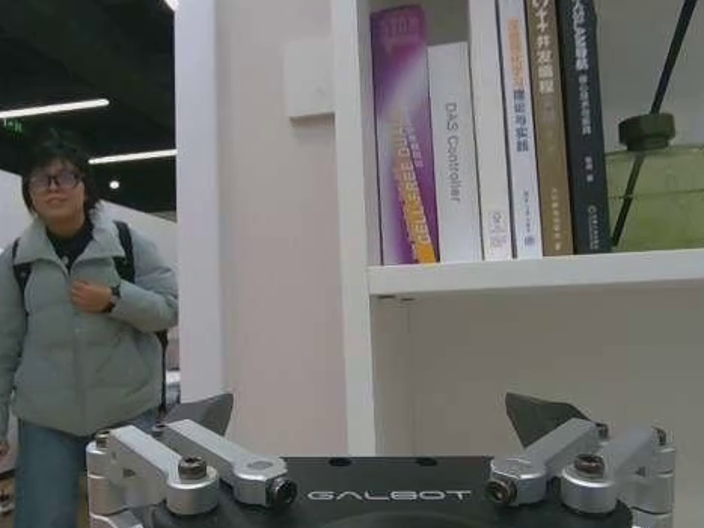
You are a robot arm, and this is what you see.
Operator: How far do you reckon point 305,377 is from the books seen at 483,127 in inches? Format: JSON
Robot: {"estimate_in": 13.5}
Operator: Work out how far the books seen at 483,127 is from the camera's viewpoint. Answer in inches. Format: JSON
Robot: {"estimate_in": 16.9}
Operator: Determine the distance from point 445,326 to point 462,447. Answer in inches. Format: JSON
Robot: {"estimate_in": 4.8}
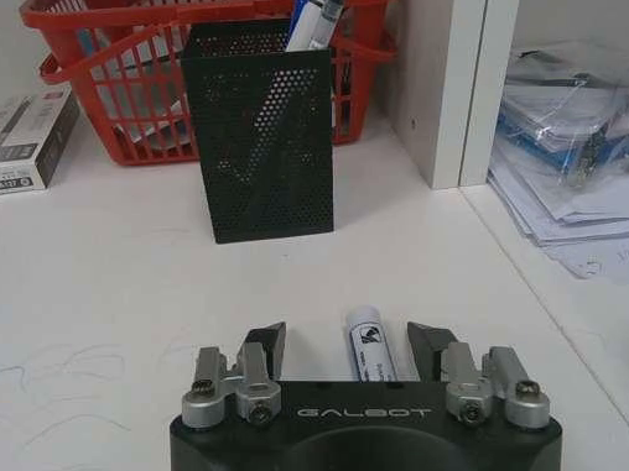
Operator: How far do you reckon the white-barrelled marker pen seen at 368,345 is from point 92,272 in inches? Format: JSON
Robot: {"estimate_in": 6.5}
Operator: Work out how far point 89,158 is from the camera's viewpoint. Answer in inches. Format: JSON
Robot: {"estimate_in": 15.1}
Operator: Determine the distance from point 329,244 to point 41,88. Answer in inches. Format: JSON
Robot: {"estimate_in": 14.5}
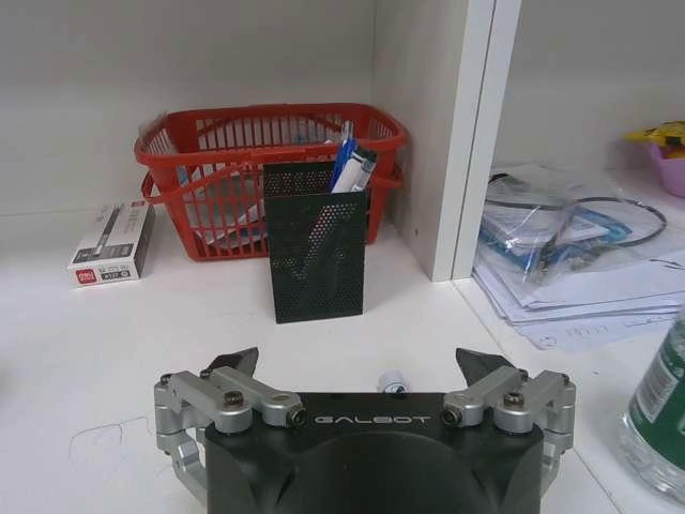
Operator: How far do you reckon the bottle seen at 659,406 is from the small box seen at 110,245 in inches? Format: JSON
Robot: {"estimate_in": 17.1}
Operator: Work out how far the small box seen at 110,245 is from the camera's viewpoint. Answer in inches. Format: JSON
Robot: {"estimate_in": 15.9}
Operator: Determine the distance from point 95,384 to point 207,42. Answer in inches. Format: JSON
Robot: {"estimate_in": 14.5}
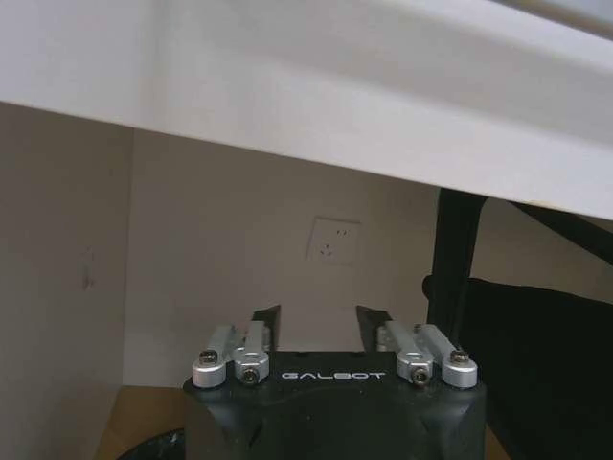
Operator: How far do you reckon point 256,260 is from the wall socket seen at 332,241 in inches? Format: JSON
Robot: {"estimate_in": 5.4}
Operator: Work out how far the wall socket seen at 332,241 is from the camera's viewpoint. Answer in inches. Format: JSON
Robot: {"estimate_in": 25.8}
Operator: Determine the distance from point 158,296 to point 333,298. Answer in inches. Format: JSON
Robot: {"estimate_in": 12.1}
